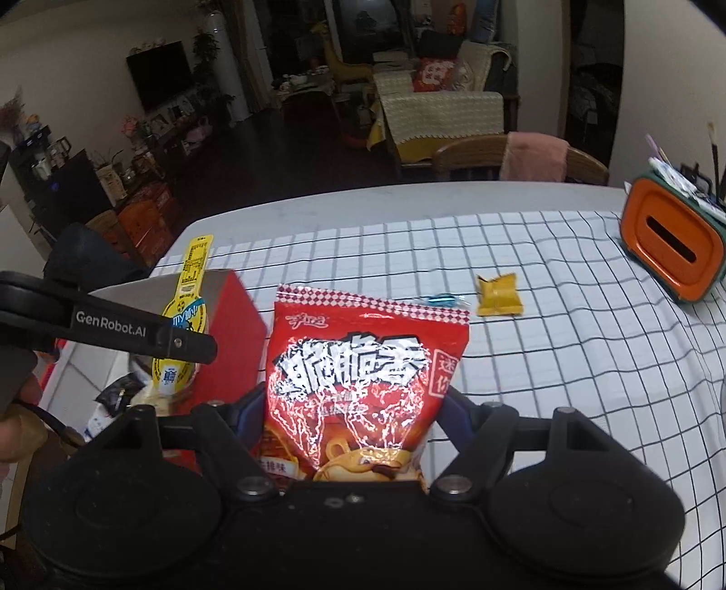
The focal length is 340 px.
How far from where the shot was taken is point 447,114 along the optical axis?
1617mm

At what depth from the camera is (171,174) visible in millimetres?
2562

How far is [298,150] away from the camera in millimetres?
2620

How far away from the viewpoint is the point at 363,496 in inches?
2.17

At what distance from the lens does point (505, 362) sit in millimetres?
341

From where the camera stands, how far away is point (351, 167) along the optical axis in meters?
2.228

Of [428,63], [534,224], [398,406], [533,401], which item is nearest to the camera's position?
[398,406]

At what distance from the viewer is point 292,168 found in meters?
2.407

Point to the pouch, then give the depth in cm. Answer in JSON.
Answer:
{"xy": [186, 317], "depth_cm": 21.2}

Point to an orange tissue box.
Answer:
(671, 245)

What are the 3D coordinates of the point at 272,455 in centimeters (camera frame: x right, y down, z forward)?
(-3.3, 5.6, 11.9)

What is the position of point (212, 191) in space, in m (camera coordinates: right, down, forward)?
(-1.168, -0.954, 2.430)

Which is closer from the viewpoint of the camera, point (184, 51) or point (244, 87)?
point (184, 51)

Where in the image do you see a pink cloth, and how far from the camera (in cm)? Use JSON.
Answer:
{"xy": [531, 159], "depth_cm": 65.7}

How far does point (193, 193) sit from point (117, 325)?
2865 millimetres

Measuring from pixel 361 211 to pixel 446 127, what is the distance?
4.897 feet

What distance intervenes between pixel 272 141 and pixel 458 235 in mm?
3042

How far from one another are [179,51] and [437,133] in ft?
11.158

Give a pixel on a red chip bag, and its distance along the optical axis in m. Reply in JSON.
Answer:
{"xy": [363, 363], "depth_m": 0.133}

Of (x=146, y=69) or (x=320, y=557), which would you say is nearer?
(x=320, y=557)

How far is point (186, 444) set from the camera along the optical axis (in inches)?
3.20
